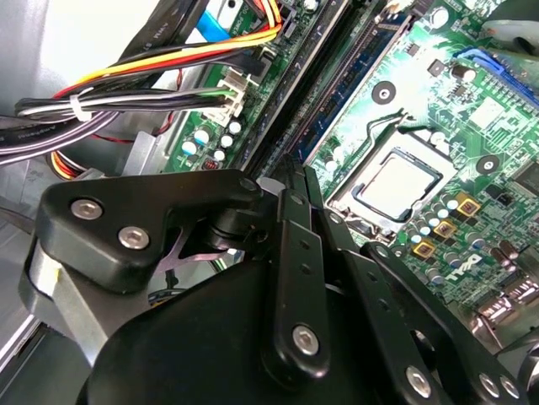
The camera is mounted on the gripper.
gripper opening for the processor socket seen at (405, 170) - 5.5 centimeters.
depth at the processor socket seen at (405, 170) - 18.4 centimeters.
